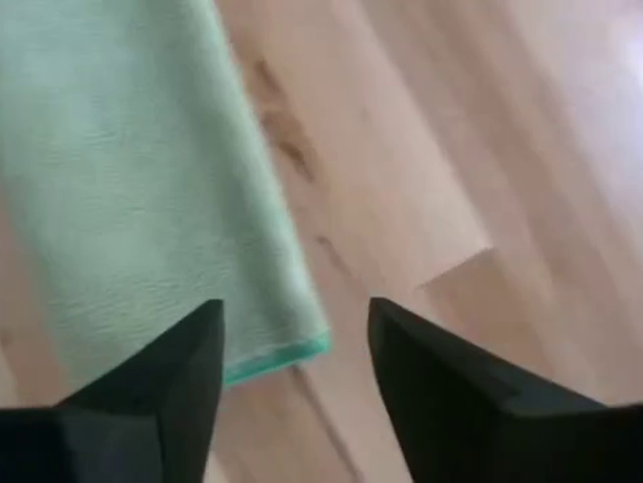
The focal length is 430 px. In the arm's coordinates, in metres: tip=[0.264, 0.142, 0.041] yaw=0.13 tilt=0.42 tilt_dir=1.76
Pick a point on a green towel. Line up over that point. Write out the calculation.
Green towel: pixel (110, 105)
Going straight down, the gripper lands at: (292, 302)
Offset right in the picture ≈ -0.066 m
Offset up in the picture ≈ 0.072 m
Picture right, in the arm's axes = (cos(yaw), sin(yaw)) = (cos(0.13), sin(0.13)) = (0.992, 0.130)
Picture up, in the arm's axes = (-sin(yaw), cos(yaw)) = (-0.130, 0.992)
Move = offset right × picture right + offset up × picture up = -0.066 × (0.992, 0.130) + 0.072 × (-0.130, 0.992) = (-0.075, 0.063) m
Goal = tip + move = (0.264, 0.142) + (-0.075, 0.063) = (0.189, 0.205) m
Length of the move = √((-0.075)² + 0.063²) = 0.098 m
Lined up to begin with (within 0.02 m)? 0.098 ≥ 0.02, so no
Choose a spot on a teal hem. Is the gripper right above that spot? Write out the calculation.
Teal hem: pixel (283, 357)
Going straight down, the gripper lands at: (292, 302)
Offset right in the picture ≈ -0.003 m
Offset up in the picture ≈ -0.020 m
Picture right, in the arm's axes = (cos(yaw), sin(yaw)) = (cos(0.13), sin(0.13)) = (0.992, 0.130)
Picture up, in the arm's axes = (-sin(yaw), cos(yaw)) = (-0.130, 0.992)
Move = offset right × picture right + offset up × picture up = -0.003 × (0.992, 0.130) + (-0.020) × (-0.130, 0.992) = (0.000, -0.020) m
Goal = tip + move = (0.264, 0.142) + (0.000, -0.020) = (0.264, 0.122) m
Length of the move = √(0.000² + (-0.020)²) = 0.02000 m
Lined up (within 0.02 m)? 0.02000 ≥ 0.02, so no
